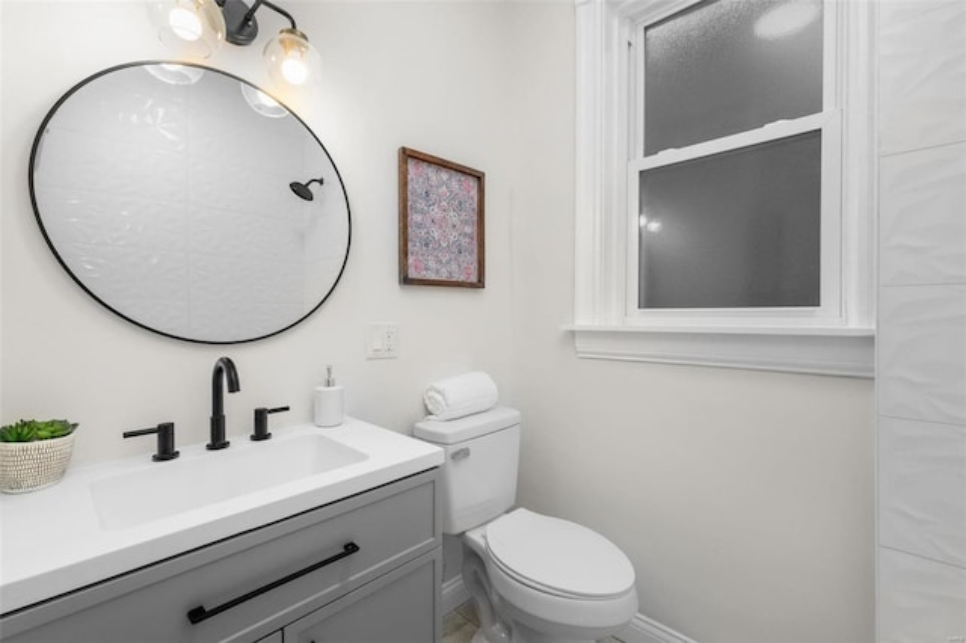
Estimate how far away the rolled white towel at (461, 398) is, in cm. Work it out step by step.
Endpoints: (423, 405), (497, 387)
Actual span ≈ 28.0 cm
Span in the image = √((497 - 423)² + (405 - 387)²) = 76 px
Focal length ≈ 430 px
Distance from the camera = focal length × actual span / span in the image = 430 × 28.0 / 76 = 158.4 cm
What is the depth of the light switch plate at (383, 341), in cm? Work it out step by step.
Endpoints: (381, 323), (381, 359)
Actual span ≈ 12.7 cm
Span in the image = 359 - 323 = 36 px
Distance from the camera = focal length × actual span / span in the image = 430 × 12.7 / 36 = 151.7 cm
